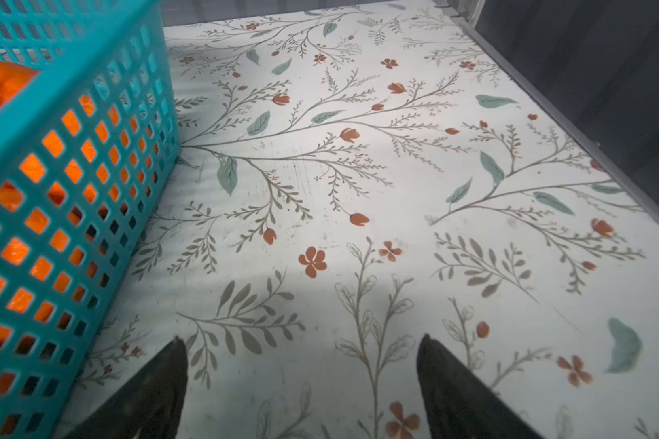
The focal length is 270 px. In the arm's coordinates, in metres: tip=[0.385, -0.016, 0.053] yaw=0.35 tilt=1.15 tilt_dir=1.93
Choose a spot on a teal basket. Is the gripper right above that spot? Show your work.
Teal basket: at (67, 19)
Spot straight below the gripper: (311, 376)
Error right in the image ≈ -0.172 m
Error up in the image ≈ 0.193 m
Image right, in the arm's axes = (cos(yaw), sin(yaw)) = (cos(0.35), sin(0.35)) = (0.939, 0.343)
Image up, in the arm's axes = (-sin(yaw), cos(yaw)) = (-0.343, 0.939)
Move = error right × image right + error up × image up = -0.172 × (0.939, 0.343) + 0.193 × (-0.343, 0.939) = (-0.228, 0.122) m
New position = tip + move = (0.385, -0.016) + (-0.228, 0.122) = (0.157, 0.106) m
Length of the move = √((-0.228)² + 0.122²) = 0.259 m
Lined up (within 0.02 m)? 0.259 ≥ 0.02, so no
